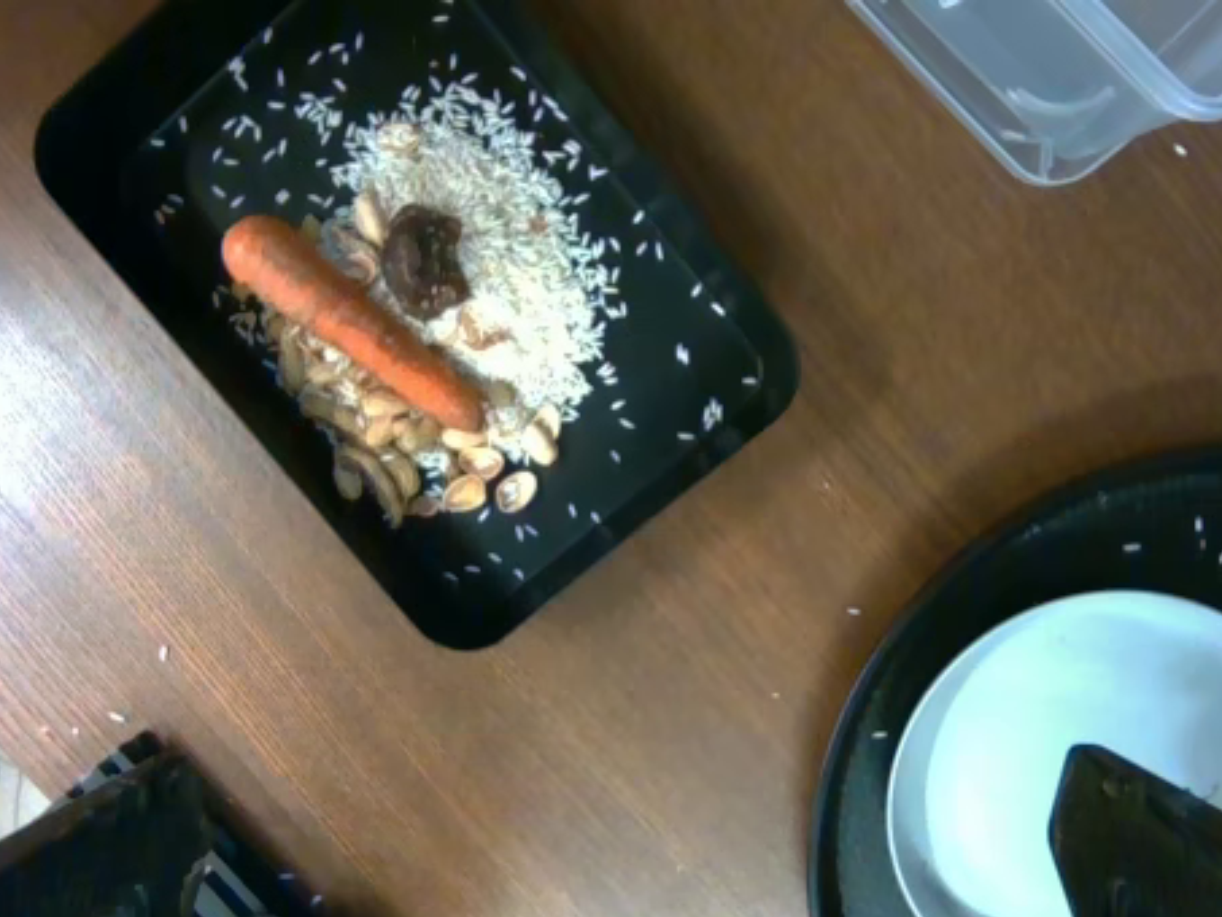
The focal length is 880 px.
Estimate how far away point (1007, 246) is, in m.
0.366
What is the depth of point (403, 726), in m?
0.395
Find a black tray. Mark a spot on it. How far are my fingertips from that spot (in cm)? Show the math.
Where the fingertips would meet: pixel (628, 797), depth: about 9.5 cm
Black tray: pixel (128, 138), depth: about 36.4 cm
Forward = object depth - fingertip depth = 36.4 - 9.5 = 26.9 cm
Right of the fingertips: about -21.2 cm
Down from the fingertips: about -18.0 cm
Straight-line distance = sqrt(forward^2 + right^2 + down^2) = sqrt(26.9^2 + (-21.2)^2 + (-18.0)^2) = 38.7 cm
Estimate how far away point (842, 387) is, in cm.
37.4
